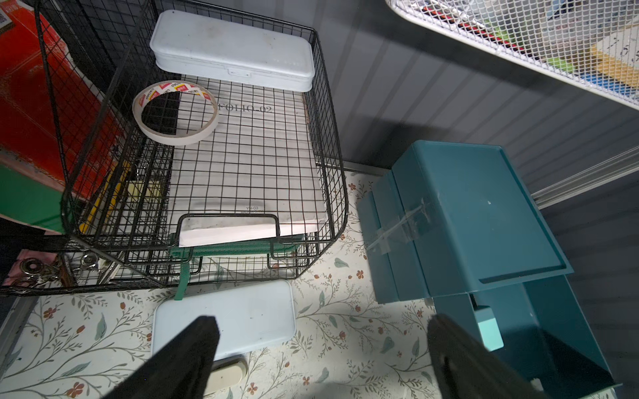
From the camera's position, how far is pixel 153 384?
0.061 meters

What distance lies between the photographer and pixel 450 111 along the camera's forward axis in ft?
1.533

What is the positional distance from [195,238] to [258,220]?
2.94 inches

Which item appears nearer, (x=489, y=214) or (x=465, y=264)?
(x=465, y=264)

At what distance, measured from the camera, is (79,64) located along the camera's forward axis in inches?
12.69

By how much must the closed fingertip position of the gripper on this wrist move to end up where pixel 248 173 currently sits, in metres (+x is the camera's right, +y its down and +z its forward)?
(-0.080, -0.077, 0.159)

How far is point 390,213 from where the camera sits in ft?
1.287

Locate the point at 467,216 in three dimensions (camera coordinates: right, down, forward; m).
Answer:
(0.195, 0.022, 0.295)

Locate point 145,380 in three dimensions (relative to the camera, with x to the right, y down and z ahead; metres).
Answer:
(-0.047, 0.046, 0.061)

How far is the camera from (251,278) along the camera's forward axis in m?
0.395

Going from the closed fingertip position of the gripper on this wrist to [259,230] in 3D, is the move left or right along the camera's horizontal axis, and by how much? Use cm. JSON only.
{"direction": "left", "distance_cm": 7.0}

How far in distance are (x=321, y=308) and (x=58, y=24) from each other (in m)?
0.546

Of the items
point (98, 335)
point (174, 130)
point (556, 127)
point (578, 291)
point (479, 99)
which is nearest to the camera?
point (174, 130)

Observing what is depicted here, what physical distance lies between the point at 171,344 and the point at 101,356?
39.1 cm

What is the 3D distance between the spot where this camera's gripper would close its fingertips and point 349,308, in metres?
0.365

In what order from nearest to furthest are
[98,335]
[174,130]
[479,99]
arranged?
[174,130] → [98,335] → [479,99]

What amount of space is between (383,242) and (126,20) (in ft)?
1.661

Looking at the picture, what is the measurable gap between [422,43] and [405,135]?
197mm

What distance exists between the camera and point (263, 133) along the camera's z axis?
285 mm

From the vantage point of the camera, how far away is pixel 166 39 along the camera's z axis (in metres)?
0.270

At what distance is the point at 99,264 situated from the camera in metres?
0.346

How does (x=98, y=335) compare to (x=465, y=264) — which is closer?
(x=465, y=264)

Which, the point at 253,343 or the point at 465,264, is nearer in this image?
the point at 465,264

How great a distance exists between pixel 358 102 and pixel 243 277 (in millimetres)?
383

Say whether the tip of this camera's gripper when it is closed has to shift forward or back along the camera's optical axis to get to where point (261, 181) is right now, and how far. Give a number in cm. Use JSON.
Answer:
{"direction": "forward", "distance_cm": 15.9}

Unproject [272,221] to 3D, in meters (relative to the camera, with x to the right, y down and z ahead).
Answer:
(-0.052, 0.023, 0.246)

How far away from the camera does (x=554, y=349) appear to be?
320 millimetres
